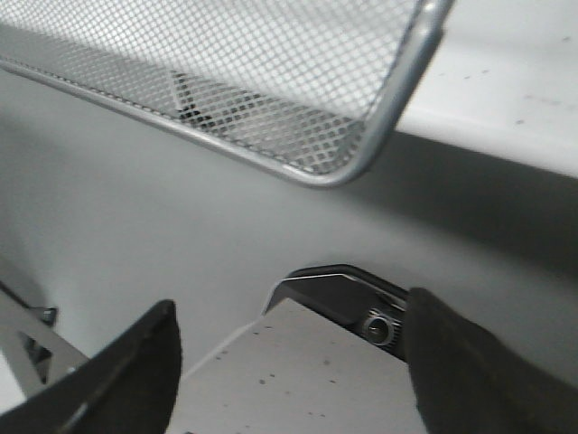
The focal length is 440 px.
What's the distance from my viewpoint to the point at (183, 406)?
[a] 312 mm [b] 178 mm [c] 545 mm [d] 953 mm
c
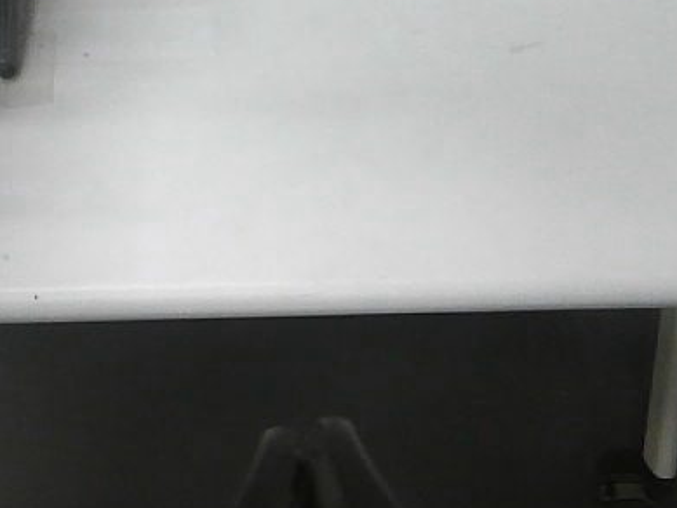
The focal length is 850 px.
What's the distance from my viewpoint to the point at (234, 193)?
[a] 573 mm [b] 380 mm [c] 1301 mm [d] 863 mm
b
